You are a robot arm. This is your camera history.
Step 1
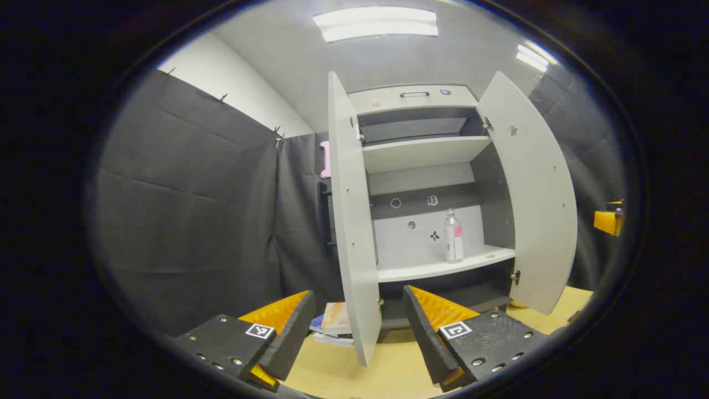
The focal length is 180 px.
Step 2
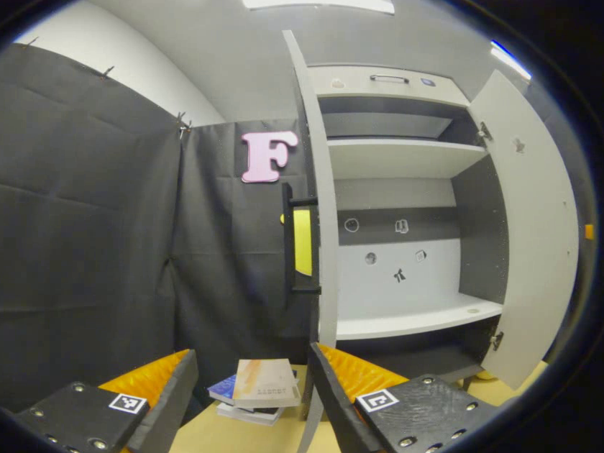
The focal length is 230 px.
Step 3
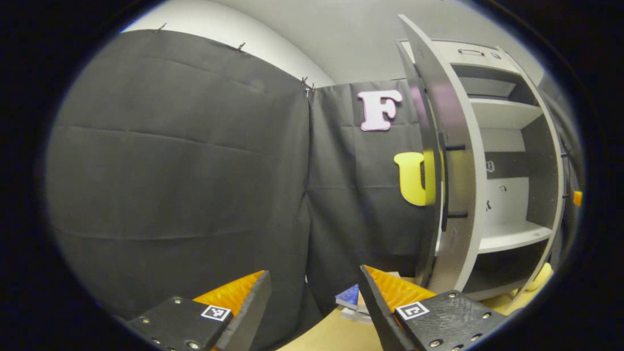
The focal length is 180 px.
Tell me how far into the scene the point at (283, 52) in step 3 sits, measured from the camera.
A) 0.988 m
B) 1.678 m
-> B
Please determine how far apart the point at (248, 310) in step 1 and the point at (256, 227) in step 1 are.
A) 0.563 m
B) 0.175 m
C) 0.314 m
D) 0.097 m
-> A
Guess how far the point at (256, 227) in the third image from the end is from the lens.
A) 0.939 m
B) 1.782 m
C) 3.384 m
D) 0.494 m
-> A
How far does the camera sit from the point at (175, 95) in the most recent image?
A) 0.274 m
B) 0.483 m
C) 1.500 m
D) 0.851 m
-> B
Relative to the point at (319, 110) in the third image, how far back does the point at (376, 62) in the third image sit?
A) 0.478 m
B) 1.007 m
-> B
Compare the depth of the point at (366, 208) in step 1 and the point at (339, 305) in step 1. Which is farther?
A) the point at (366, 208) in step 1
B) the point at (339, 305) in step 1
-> B
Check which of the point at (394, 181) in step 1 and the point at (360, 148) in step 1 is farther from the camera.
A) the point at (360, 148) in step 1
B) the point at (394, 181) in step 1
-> B
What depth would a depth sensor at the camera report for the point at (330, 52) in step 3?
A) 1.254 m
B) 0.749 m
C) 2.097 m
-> C
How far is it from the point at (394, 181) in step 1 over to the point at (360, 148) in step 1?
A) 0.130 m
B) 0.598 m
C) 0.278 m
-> C
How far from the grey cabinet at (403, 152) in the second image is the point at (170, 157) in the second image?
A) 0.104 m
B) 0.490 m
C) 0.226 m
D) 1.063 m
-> D
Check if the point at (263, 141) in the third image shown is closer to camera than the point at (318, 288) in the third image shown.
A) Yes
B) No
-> A
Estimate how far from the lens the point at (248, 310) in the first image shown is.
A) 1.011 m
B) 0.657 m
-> B
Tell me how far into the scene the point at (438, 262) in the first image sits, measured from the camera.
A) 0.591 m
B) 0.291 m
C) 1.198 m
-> A
